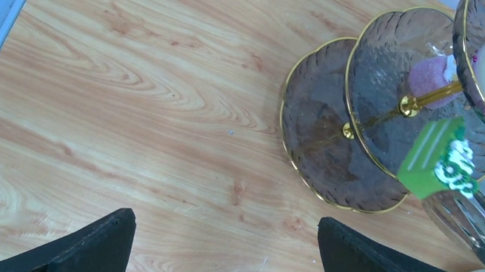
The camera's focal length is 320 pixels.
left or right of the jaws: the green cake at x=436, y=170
Right

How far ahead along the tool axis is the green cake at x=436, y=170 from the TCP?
8.0cm

